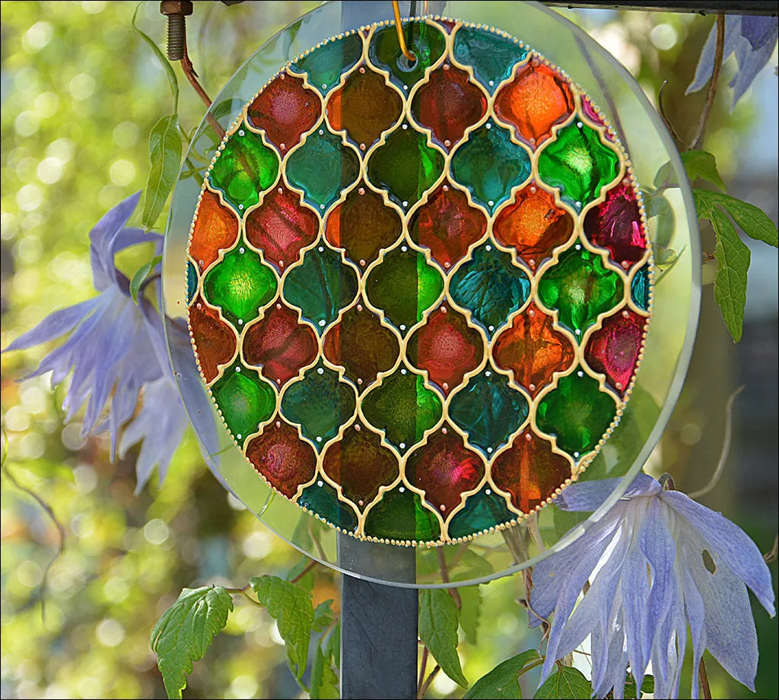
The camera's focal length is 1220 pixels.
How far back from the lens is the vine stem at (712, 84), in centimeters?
Maybe 32.4 cm.
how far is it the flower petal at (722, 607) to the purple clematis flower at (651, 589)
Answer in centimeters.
Around 1.9 cm.
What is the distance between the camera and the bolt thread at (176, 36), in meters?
Looks like 0.289 m.
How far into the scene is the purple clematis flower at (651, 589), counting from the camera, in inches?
Around 10.5 in.
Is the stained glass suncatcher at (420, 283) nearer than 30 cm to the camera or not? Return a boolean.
True
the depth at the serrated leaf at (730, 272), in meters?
0.289 m, roughly.
